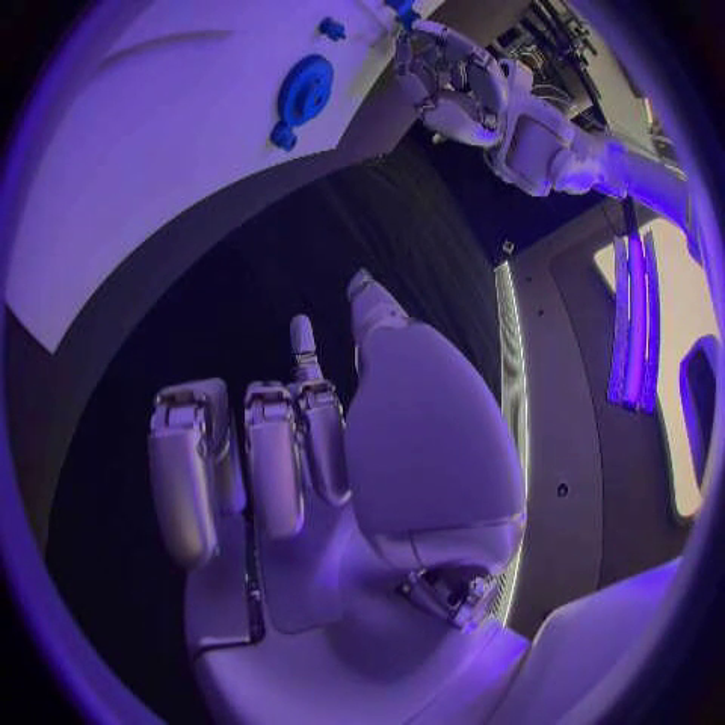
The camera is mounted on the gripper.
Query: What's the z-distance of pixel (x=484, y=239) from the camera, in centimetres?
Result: about 230.7 centimetres
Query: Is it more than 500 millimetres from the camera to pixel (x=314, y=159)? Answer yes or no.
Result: no
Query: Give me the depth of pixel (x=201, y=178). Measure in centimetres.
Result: about 10.3 centimetres
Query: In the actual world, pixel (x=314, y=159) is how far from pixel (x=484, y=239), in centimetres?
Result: about 298.2 centimetres
